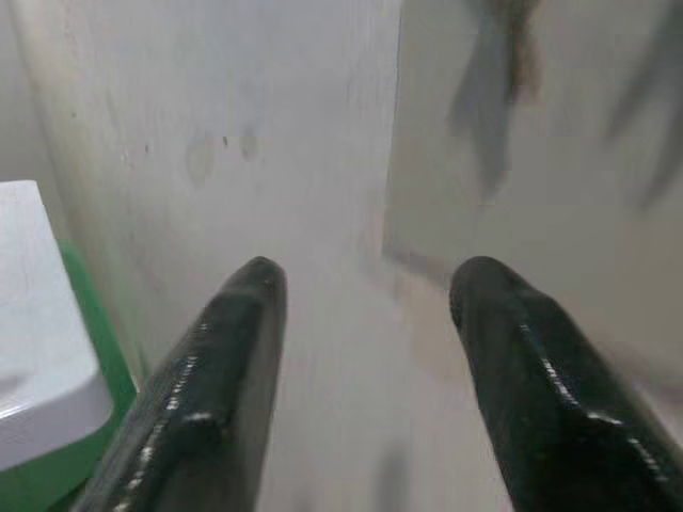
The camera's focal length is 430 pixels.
[INFO] range to the spot at pixel (x=188, y=169) (metres): 0.440
[INFO] the spot at pixel (x=220, y=164) observed depth (metres): 0.370
[INFO] sensor-to-spot at pixel (x=121, y=33) distance (metres): 0.537
[INFO] closer one (the spot at pixel (x=201, y=377), the spot at pixel (x=239, y=108)): spot at pixel (x=201, y=377)
[INFO] true distance the spot at pixel (x=201, y=377) to the spot at pixel (x=239, y=108) (metres): 0.288
[INFO] the spot at pixel (x=544, y=360) camera depth (metres): 0.064
